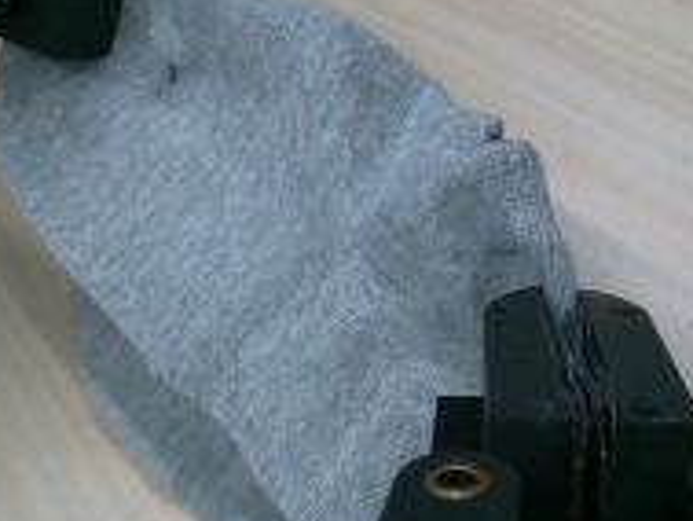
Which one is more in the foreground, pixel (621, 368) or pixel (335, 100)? pixel (621, 368)
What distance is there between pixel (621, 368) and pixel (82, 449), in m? 0.161
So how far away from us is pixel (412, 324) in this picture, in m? 0.139
